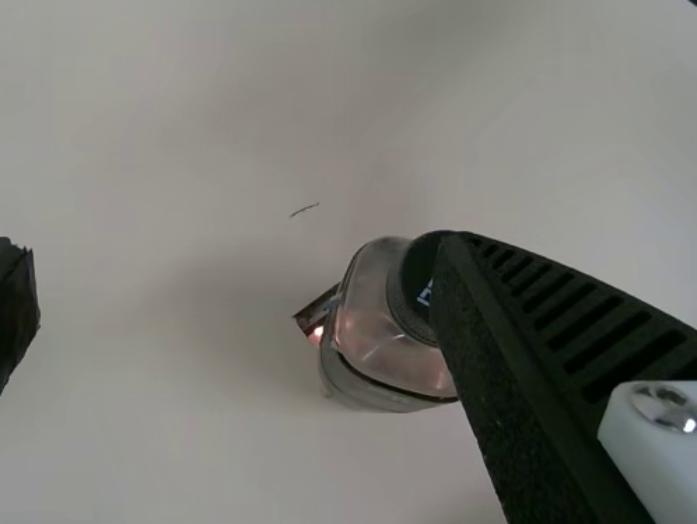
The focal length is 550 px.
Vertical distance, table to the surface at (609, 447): 27.6 cm
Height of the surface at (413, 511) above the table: 0.0 cm
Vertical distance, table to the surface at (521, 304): 25.6 cm
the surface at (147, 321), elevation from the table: 0.0 cm
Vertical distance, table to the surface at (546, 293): 25.5 cm
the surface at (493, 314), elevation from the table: 25.6 cm
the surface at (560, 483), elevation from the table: 27.3 cm
